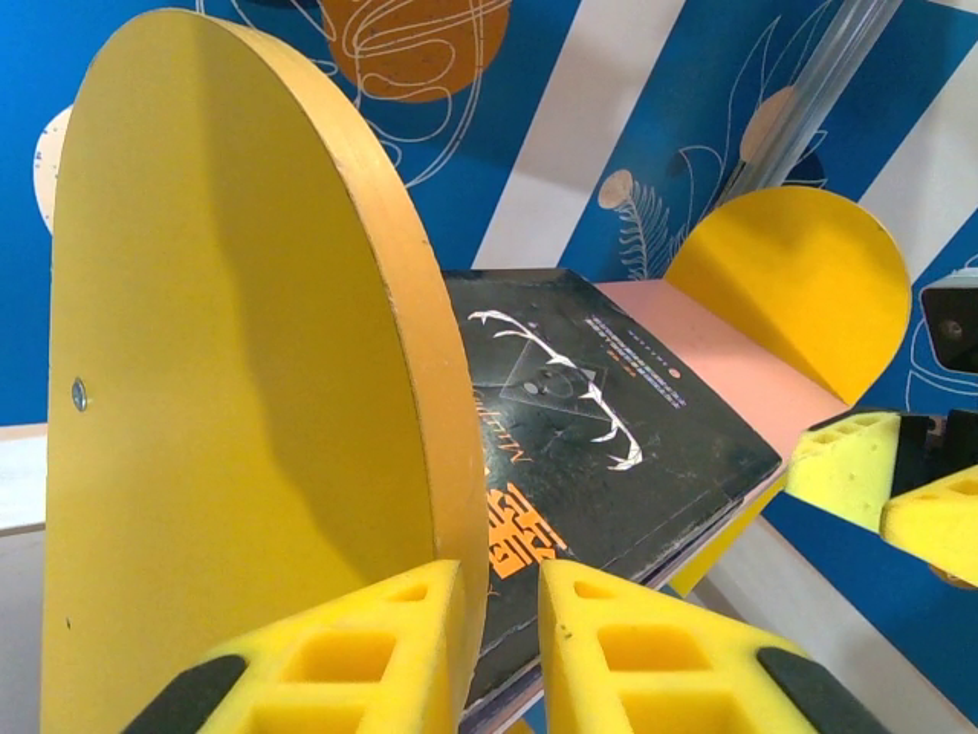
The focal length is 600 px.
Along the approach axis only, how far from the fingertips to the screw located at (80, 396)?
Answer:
10.4 centimeters
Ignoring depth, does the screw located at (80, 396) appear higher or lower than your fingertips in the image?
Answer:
Higher
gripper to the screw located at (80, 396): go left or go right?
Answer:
Left
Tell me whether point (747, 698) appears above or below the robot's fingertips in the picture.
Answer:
Below
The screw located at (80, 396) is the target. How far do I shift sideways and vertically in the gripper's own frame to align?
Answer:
Left 13.9 centimeters / down 2.3 centimeters
